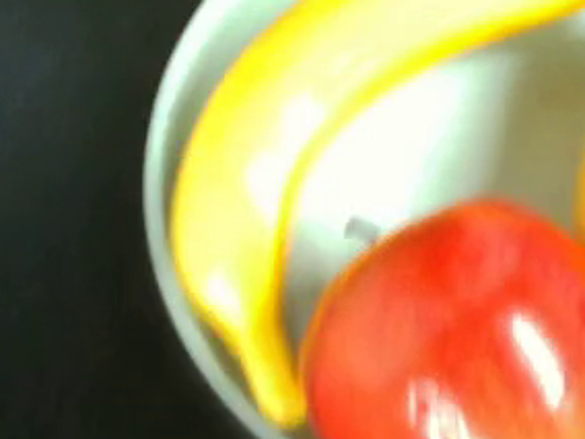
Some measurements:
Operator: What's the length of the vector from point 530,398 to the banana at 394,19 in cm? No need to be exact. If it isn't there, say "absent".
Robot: 11cm.
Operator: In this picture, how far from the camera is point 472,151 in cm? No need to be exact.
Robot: 36cm.
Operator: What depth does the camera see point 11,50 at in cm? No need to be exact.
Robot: 38cm.
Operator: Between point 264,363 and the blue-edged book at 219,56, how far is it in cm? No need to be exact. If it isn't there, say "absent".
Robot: absent
